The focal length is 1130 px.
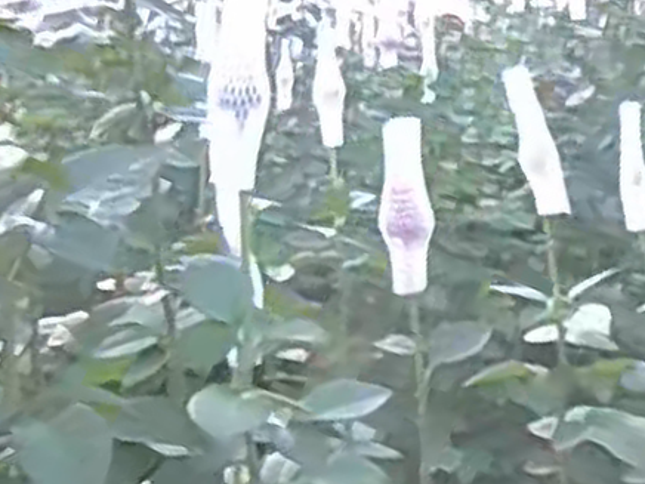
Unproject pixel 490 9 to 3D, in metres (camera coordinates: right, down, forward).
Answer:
(0.280, -0.387, 1.860)

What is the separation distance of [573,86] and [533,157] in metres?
1.19

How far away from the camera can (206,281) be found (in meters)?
0.47

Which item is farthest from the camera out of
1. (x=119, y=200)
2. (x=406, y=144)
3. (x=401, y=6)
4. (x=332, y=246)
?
(x=401, y=6)

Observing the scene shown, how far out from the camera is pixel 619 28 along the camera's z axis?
1.85 m

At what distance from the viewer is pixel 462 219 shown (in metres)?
1.95

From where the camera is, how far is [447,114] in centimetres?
184.1

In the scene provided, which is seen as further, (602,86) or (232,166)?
(602,86)

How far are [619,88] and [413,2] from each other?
0.38m

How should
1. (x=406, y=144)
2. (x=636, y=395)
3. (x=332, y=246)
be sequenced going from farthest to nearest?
(x=332, y=246) → (x=636, y=395) → (x=406, y=144)

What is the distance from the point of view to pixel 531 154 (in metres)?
0.71

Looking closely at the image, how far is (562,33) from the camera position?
186.7 centimetres

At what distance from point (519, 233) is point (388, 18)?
0.47m

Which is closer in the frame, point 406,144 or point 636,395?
point 406,144

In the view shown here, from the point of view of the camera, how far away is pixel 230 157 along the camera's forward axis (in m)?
1.00

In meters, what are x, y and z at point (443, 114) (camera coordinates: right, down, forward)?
(0.198, -0.209, 1.843)

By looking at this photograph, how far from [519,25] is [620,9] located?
17.8 cm

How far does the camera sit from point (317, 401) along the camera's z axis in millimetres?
480

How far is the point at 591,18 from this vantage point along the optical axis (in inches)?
73.66

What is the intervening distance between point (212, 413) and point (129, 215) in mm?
168

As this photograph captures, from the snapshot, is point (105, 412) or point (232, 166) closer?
point (105, 412)

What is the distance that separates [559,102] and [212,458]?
1.46m

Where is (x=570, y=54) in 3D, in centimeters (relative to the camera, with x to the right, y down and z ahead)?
(41.3, -31.3, 185.6)
